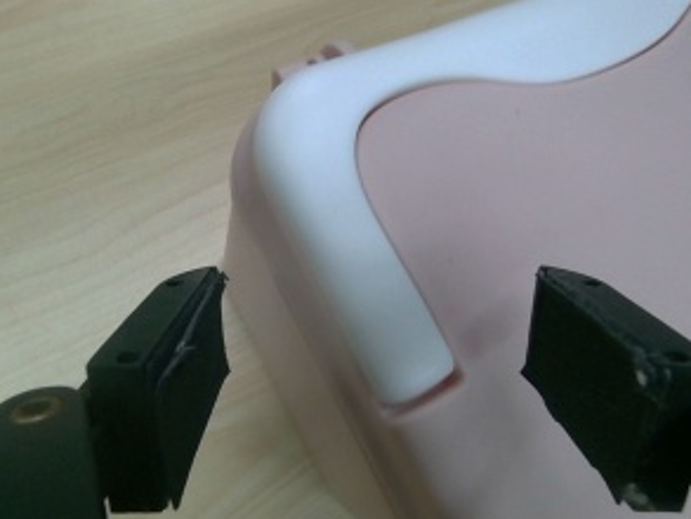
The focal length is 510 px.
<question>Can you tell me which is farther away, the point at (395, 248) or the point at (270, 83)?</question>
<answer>the point at (270, 83)</answer>
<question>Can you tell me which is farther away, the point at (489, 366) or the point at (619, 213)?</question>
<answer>the point at (619, 213)</answer>
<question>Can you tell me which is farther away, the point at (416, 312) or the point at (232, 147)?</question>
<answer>the point at (232, 147)</answer>
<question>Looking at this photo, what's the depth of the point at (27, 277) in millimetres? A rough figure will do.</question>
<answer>~228 millimeters</answer>
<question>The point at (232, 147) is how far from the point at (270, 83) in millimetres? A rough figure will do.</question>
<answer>~45 millimeters</answer>
